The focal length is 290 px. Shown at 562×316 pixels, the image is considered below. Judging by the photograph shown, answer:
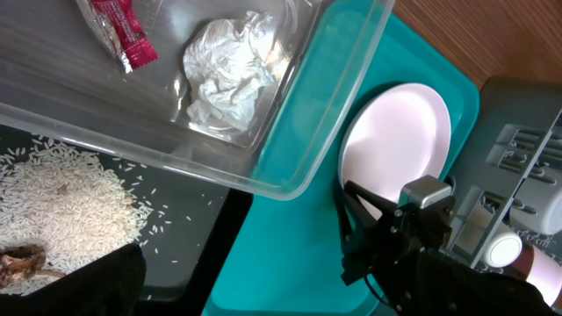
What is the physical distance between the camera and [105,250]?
0.271 meters

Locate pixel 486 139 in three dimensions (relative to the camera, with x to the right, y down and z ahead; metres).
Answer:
(0.296, -0.029, 0.410)

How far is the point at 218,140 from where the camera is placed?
0.279 meters

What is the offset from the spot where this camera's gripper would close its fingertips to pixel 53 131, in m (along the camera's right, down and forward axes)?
(-0.116, -0.048, 0.049)

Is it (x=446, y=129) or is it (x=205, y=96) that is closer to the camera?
(x=205, y=96)

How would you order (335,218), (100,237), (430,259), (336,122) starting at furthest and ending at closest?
(335,218)
(100,237)
(336,122)
(430,259)

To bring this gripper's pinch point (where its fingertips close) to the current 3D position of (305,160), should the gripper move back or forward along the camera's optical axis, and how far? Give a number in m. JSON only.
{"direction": "forward", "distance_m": 0.126}

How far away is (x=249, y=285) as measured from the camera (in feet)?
1.188

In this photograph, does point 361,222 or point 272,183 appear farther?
point 361,222

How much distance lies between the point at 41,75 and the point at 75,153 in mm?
64

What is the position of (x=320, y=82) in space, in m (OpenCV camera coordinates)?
(0.034, -0.068, 0.255)

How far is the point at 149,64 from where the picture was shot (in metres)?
0.239

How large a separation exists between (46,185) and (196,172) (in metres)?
0.151

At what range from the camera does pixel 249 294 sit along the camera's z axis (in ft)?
1.201

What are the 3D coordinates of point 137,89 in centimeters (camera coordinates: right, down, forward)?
(-12.3, -5.9, 24.1)

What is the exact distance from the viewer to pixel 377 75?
34.2 centimetres

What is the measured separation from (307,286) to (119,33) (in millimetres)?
372

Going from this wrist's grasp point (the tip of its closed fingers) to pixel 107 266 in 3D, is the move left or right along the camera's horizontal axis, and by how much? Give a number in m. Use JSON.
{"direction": "left", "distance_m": 0.046}

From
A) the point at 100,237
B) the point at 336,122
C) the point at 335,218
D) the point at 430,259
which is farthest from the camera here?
the point at 335,218

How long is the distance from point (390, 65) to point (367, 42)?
156 mm

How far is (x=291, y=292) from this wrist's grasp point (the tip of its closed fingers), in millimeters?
337

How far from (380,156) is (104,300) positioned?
356 millimetres

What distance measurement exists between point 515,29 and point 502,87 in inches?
3.74

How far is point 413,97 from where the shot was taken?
37.0 centimetres

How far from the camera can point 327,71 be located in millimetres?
247

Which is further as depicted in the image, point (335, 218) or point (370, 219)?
point (335, 218)

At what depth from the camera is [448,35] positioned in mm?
374
